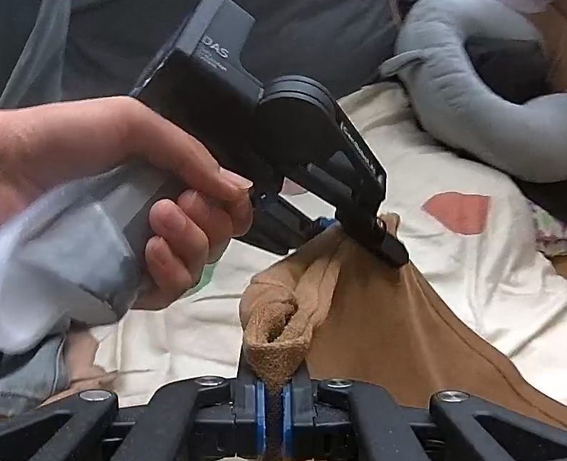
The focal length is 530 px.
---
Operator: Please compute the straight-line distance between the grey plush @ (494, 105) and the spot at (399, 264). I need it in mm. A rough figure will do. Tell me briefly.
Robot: Close to 333mm.
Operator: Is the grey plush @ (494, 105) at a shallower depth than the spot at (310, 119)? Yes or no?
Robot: no
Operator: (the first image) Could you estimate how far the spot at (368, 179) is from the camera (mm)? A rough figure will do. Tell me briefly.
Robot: 282mm or so.
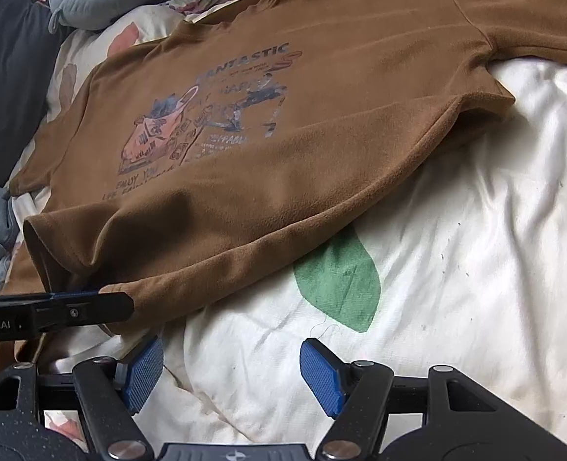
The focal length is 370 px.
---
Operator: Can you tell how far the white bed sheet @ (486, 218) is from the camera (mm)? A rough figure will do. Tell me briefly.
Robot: About 182mm from the camera.
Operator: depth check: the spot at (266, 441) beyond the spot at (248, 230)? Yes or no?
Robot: no
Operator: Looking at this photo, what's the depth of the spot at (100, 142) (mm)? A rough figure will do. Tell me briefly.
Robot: The camera is 433mm from the spot at (100, 142).
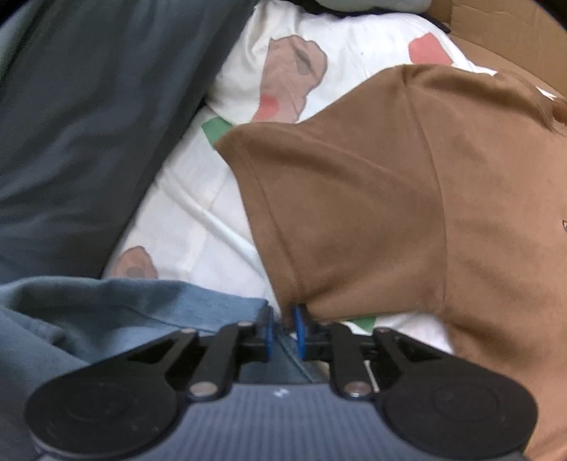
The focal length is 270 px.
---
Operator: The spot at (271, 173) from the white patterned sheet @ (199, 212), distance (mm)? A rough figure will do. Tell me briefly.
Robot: 77mm
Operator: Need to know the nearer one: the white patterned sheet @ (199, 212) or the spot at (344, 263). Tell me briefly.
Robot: It looks like the spot at (344, 263) is nearer.
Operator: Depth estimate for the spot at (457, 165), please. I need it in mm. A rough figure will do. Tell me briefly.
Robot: Close to 180mm.
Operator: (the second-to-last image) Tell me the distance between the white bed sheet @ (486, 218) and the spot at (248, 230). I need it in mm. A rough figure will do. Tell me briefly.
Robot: It comes to 146mm.
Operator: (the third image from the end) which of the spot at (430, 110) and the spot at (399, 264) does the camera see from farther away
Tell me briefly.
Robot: The spot at (430, 110).
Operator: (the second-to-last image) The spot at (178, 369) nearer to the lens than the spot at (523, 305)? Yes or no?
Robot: no
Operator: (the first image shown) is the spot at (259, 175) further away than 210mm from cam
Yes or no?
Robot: yes
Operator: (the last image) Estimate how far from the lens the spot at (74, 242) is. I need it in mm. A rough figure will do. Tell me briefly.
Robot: Maybe 201mm.
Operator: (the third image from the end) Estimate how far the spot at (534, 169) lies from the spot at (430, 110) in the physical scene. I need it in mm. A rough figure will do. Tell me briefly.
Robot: Roughly 142mm.
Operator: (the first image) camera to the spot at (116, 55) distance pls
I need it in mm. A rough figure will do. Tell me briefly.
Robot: It's roughly 594mm from the lens.
